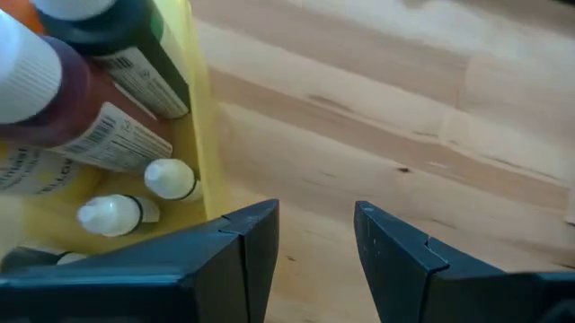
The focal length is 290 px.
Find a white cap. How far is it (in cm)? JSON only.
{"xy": [30, 66], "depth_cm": 8.2}
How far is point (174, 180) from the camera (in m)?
0.136
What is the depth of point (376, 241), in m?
0.083
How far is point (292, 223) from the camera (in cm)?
16.3
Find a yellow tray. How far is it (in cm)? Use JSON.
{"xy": [52, 228], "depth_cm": 15.8}
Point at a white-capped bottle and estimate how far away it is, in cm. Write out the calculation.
Location: (172, 182)
Opposite edges: (145, 180), (198, 180)
Apparent size = 198 - 145 = 53 px
True size ~ 2.7 cm
Distance = focal length * true size / apparent size = 290 * 2.7 / 53 = 14.8 cm
